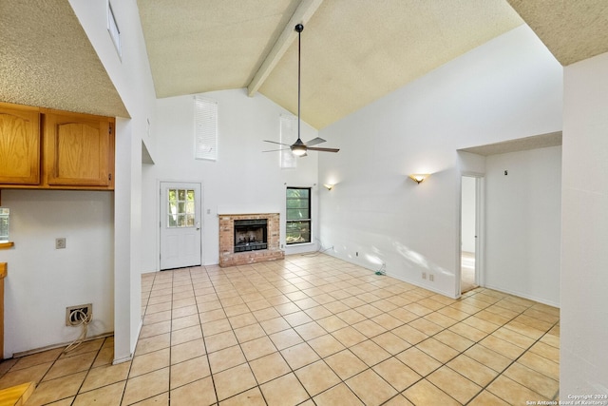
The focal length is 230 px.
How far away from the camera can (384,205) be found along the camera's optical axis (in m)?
4.97

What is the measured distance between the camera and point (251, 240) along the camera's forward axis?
6176 mm

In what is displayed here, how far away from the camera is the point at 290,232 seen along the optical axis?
691cm

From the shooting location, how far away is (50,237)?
239cm

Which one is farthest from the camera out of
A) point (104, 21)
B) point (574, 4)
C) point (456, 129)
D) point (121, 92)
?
point (456, 129)

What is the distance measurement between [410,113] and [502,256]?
9.93ft

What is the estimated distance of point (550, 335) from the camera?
272cm

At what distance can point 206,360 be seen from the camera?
2273 millimetres

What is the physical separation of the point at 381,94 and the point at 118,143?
4.69 metres

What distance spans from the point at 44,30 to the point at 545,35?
2.63 metres

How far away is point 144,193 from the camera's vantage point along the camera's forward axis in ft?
16.4

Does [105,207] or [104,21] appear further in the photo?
[105,207]

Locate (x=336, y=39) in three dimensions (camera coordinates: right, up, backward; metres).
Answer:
(0.55, 2.76, -3.89)

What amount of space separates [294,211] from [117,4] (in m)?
5.62

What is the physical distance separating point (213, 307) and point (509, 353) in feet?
11.9

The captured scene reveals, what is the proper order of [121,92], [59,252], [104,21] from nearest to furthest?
1. [104,21]
2. [121,92]
3. [59,252]

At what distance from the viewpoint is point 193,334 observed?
2.73 m

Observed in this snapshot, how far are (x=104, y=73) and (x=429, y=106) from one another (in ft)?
14.6

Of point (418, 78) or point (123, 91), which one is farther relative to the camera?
point (418, 78)

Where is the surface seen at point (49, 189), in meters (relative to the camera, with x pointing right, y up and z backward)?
(-2.53, 0.13, -2.30)

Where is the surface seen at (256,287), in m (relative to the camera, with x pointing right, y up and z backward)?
(-0.87, -1.54, -4.19)

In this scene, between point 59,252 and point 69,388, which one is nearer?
point 69,388

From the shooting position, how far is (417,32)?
3396 millimetres
